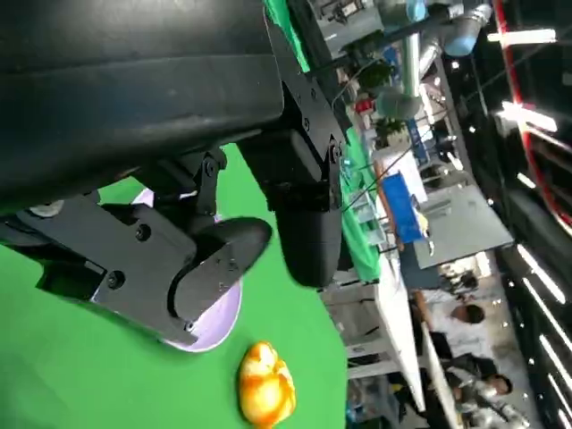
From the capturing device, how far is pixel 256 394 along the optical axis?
0.43 m

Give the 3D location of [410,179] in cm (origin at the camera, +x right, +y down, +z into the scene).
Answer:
(54.5, -16.8, 160.3)

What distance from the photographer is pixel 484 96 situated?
15.022 feet

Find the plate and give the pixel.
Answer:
(215, 313)

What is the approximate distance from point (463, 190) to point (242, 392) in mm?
1265

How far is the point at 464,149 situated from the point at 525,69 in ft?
3.98

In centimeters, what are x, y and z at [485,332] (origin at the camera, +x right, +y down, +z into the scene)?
(250.0, 150.9, 447.6)

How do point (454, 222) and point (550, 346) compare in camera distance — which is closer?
point (454, 222)

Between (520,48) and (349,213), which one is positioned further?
(520,48)

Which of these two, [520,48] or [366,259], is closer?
[366,259]

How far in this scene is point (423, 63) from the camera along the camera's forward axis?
1365mm

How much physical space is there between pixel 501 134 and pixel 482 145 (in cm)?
26.3

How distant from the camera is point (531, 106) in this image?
12.335 ft

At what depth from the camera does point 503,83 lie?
414.2 cm

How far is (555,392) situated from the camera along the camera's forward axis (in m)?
4.19

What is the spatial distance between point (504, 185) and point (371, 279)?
4221 millimetres

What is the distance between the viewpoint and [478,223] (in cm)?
125.2

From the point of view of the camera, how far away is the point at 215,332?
42.4cm
